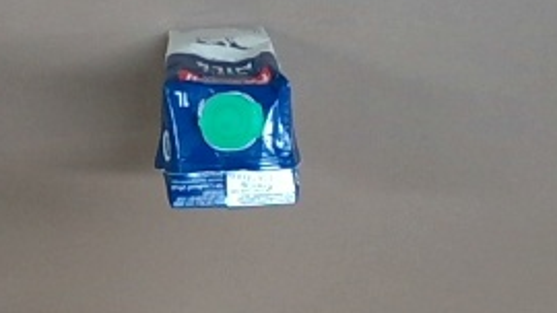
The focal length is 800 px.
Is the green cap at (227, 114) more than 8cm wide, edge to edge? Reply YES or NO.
NO

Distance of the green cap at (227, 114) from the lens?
~46.3cm

